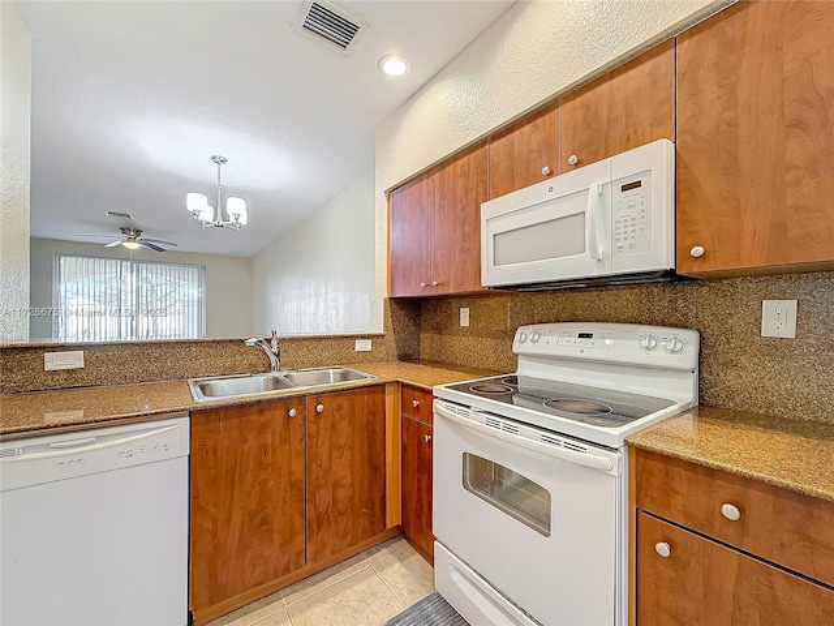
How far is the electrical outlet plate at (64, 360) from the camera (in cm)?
159.7
